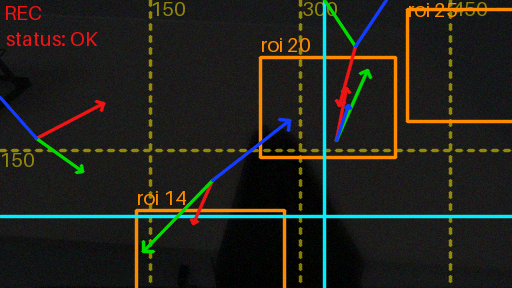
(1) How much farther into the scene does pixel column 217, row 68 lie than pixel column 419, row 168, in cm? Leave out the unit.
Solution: 13.7
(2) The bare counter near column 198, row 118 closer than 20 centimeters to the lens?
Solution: Nope.
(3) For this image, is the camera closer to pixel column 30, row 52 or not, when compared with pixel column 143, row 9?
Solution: Yep.
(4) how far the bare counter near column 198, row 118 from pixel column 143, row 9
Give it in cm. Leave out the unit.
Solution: 43.2
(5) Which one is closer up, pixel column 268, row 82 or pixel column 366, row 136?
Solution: pixel column 366, row 136
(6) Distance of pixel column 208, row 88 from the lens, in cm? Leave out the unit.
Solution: 47.0
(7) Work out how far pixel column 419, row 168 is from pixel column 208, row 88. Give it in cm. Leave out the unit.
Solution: 34.8
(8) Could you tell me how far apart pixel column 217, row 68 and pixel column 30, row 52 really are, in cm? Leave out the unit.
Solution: 37.6
